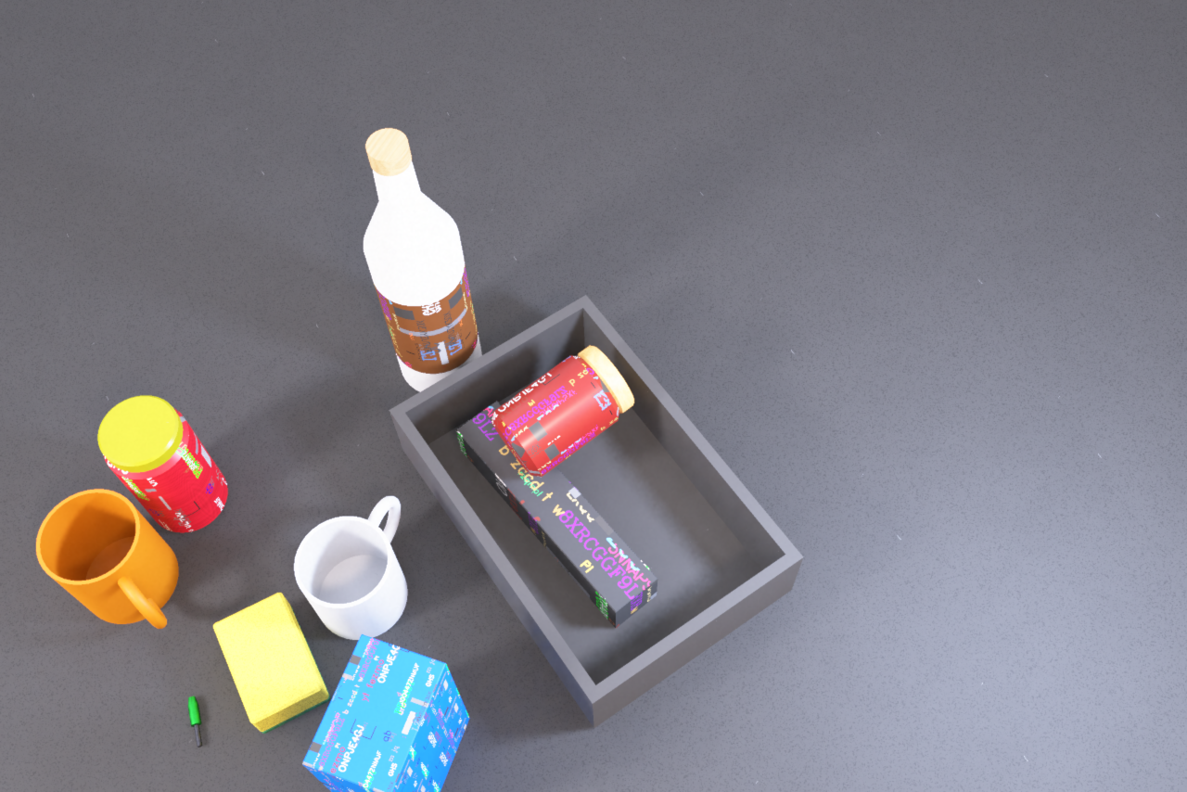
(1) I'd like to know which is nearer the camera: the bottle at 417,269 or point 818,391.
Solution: The bottle at 417,269.
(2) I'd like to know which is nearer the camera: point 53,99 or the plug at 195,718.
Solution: The plug at 195,718.
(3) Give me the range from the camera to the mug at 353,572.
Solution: 102.0 centimeters.
